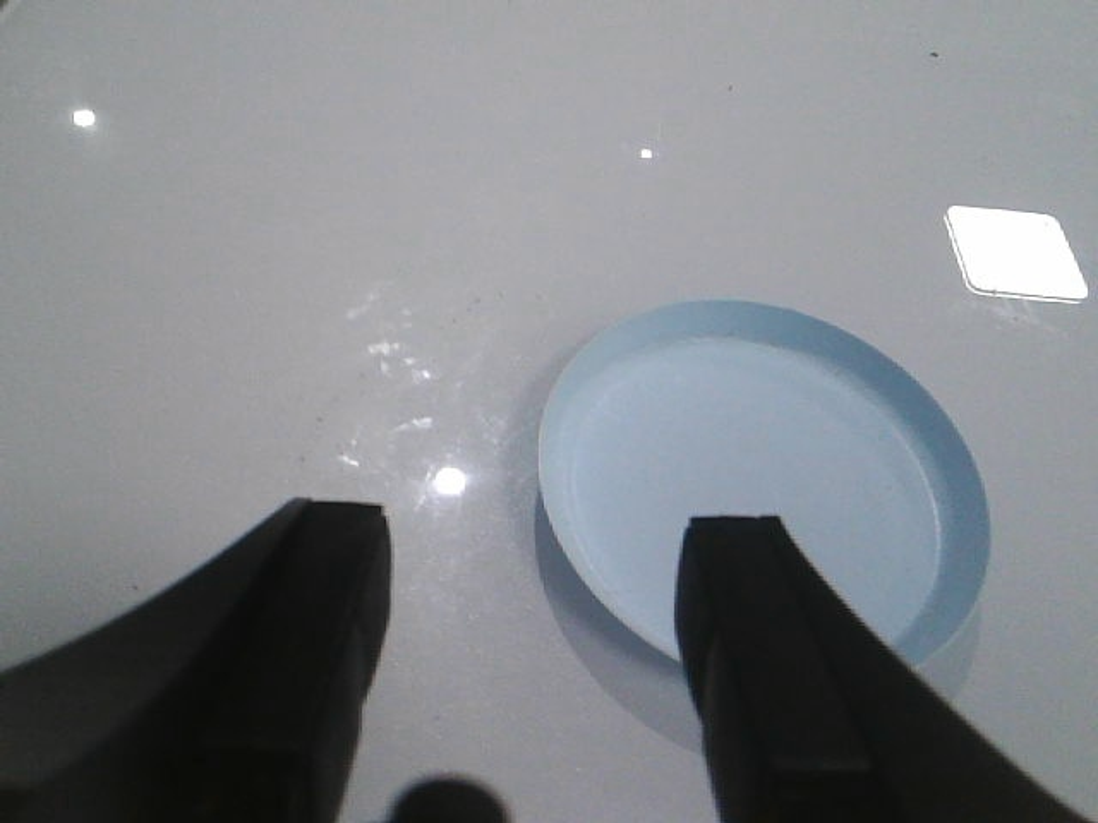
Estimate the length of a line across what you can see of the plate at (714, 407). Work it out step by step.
Actual span ≈ 18.7 cm
Edges: (540, 474), (982, 487)
Span in pixels = √((982 - 540)² + (487 - 474)²) = 442 px
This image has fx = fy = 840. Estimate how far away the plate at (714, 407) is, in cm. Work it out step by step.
Depth = focal length · actual span / span in pixels = 840 · 18.7 / 442 = 35.5 cm
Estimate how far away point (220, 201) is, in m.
0.44
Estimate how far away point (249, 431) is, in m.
0.36
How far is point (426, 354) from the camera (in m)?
0.39
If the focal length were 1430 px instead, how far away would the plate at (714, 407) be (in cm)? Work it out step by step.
Depth = focal length · actual span / span in pixels = 1430 · 18.7 / 442 = 60.5 cm
